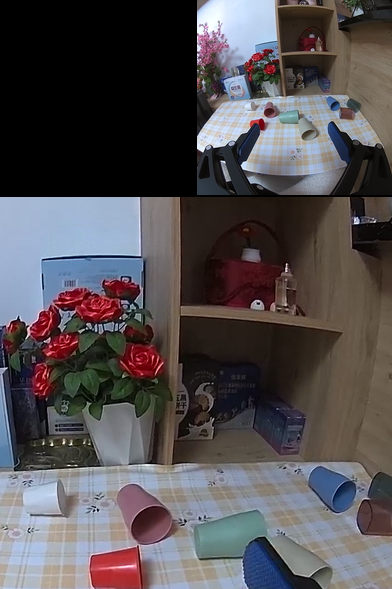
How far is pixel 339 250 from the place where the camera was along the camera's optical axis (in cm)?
76.1

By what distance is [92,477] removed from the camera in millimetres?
693

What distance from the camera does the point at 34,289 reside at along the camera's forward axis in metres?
0.904

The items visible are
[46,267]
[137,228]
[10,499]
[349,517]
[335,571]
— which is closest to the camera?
[335,571]

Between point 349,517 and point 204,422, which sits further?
point 204,422

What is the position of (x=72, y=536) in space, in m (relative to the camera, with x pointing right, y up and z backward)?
(-0.195, -0.236, -0.509)

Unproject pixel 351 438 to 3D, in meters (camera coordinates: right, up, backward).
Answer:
(0.438, -0.108, -0.896)

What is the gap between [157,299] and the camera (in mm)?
763

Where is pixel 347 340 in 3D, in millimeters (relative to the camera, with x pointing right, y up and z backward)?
(381, 137, -804)

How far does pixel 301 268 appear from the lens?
928mm

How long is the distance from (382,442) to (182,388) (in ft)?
1.835

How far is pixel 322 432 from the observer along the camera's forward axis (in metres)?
0.884

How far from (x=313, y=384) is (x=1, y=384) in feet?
2.569

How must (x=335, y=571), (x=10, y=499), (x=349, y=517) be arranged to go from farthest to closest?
(x=349, y=517) → (x=10, y=499) → (x=335, y=571)

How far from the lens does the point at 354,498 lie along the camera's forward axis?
679 millimetres

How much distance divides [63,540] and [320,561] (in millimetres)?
402

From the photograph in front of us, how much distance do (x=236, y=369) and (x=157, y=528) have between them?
0.615m

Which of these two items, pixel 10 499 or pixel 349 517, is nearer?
pixel 10 499

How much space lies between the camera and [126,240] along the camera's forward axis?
0.938 m

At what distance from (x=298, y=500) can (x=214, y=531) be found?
285 millimetres

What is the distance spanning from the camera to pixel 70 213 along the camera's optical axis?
2.856ft

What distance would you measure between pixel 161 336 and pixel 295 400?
0.478 metres

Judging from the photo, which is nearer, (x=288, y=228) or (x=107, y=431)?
(x=107, y=431)
